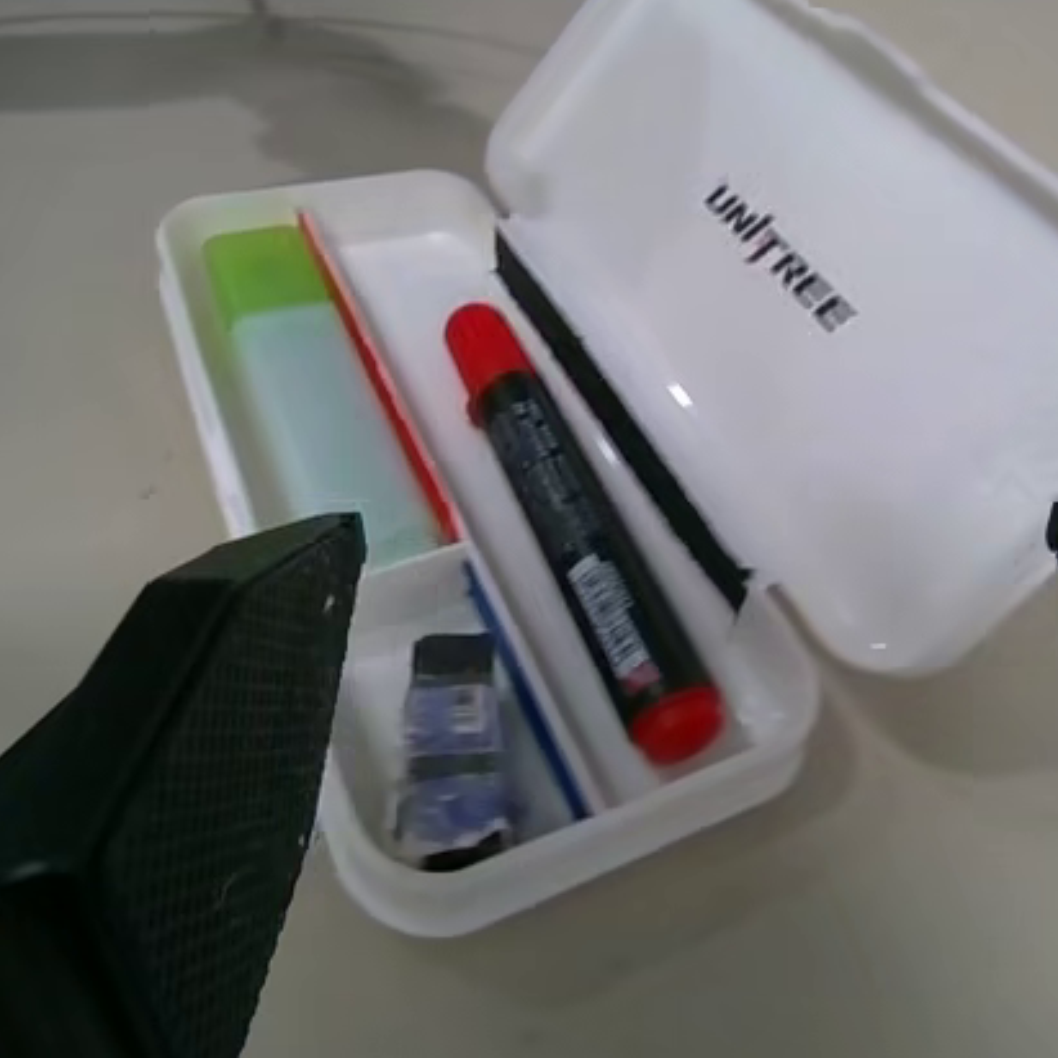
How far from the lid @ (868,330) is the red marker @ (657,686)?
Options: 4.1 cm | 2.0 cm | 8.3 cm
8.3 cm
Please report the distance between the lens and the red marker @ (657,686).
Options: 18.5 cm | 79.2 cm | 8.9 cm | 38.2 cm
18.5 cm
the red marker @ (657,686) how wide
1.8 cm
